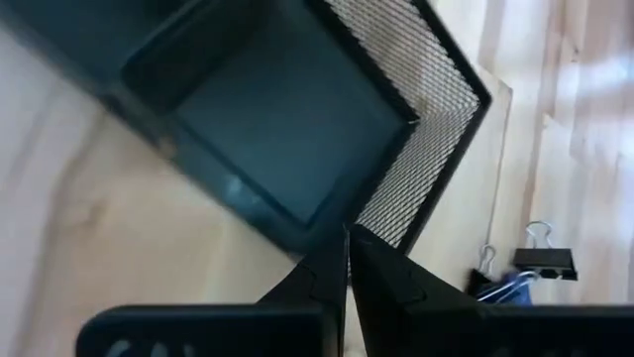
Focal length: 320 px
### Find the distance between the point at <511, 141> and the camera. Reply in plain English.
In camera coordinates, the point at <511, 141> has a depth of 23.4 cm.

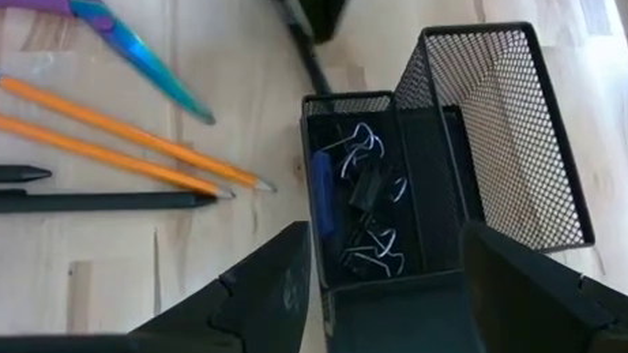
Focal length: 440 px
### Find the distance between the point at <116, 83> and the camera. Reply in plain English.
In camera coordinates, the point at <116, 83> has a depth of 28.0 cm.

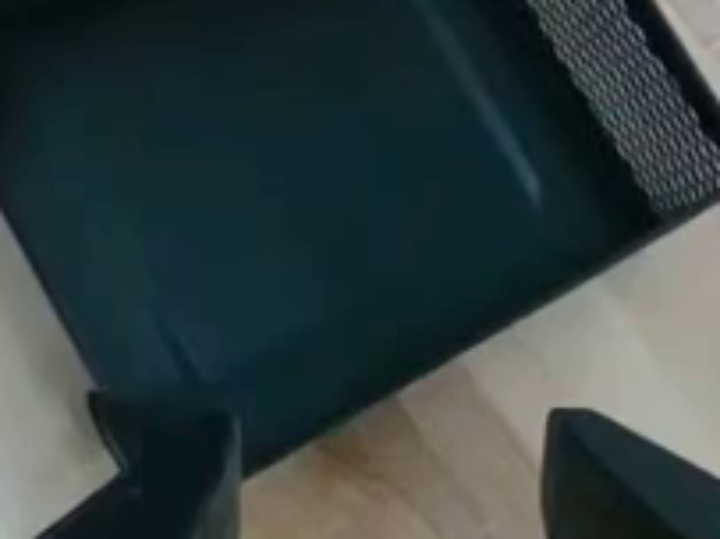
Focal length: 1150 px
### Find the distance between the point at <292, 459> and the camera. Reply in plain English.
In camera coordinates, the point at <292, 459> has a depth of 21.1 cm.

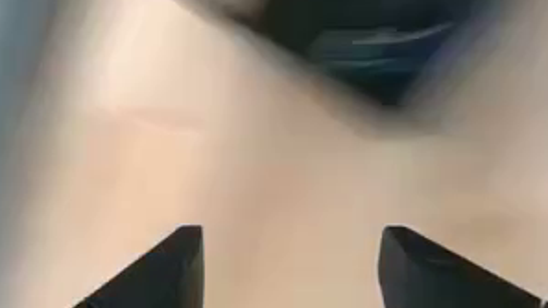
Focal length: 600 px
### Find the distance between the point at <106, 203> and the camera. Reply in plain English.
In camera coordinates, the point at <106, 203> has a depth of 32.5 cm.

